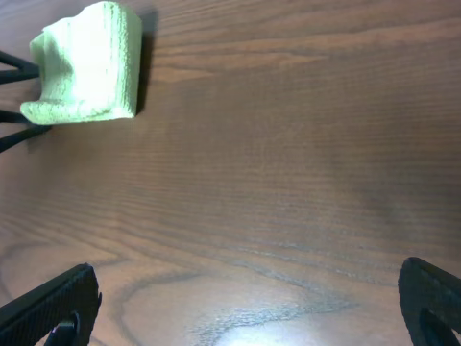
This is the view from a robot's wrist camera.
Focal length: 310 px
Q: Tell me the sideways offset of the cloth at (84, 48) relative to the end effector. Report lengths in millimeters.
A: Approximately 172 mm left.
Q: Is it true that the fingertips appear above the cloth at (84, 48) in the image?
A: No.
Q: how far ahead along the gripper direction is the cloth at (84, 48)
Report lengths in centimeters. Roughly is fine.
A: 29 cm from the fingertips.
